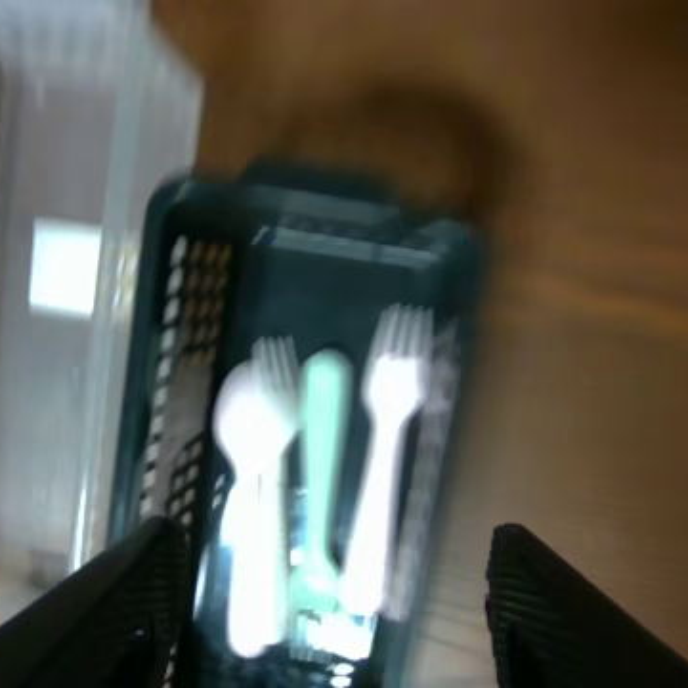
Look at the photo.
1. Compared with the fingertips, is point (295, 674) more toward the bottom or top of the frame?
Point (295, 674) is nearer the bottom of the frame than the fingertips.
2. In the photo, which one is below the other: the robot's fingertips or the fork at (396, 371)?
In the photo, the robot's fingertips are below the fork at (396, 371).
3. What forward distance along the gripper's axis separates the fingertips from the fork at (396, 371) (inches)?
Close to 7.6 inches.
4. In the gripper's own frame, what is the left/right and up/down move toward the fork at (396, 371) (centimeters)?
Move the gripper 2.9 centimeters to the right and 6.5 centimeters down.
